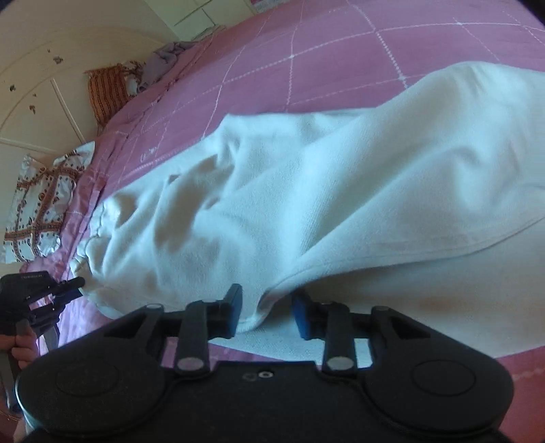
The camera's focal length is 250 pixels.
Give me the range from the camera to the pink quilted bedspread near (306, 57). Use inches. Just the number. 13.3
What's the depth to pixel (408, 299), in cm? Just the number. 12.0
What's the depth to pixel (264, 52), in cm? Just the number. 43.9
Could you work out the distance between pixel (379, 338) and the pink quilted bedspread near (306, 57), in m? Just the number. 0.414
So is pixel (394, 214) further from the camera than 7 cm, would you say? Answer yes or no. Yes.
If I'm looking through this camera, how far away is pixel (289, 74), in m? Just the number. 0.334
